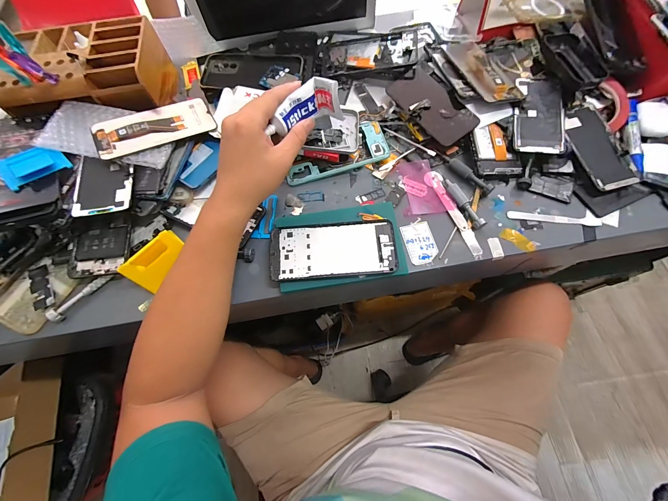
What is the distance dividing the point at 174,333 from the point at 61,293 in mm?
210

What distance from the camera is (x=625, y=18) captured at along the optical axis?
1.458ft

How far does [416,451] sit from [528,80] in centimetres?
56.8

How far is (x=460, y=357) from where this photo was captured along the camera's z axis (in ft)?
1.901

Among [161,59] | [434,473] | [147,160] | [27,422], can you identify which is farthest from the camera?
[27,422]

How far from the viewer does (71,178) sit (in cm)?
39.0

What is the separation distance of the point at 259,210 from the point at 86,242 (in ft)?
0.775

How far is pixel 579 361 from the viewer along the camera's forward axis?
0.963 meters

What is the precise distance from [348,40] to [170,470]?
25.26 inches

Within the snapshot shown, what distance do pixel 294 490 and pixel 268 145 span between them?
53.2 centimetres

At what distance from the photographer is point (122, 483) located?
0.251 meters

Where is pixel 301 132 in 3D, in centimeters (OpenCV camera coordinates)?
(-3.8, -14.1, 34.1)

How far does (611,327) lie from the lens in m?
1.007

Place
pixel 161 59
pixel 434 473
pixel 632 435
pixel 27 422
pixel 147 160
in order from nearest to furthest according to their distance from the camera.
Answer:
pixel 434 473 < pixel 147 160 < pixel 161 59 < pixel 27 422 < pixel 632 435

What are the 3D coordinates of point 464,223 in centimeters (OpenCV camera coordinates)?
(18.1, -3.8, 39.8)

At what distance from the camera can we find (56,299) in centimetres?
37.7

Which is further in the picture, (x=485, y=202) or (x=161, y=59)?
(x=161, y=59)

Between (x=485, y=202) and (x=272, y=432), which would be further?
(x=272, y=432)

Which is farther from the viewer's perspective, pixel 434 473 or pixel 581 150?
pixel 581 150

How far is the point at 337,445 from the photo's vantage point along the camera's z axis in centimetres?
50.3

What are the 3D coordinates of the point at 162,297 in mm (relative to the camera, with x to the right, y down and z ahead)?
(-191, 52, 319)

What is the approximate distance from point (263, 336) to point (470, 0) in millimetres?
897

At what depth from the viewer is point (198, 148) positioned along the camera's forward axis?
1.417 ft
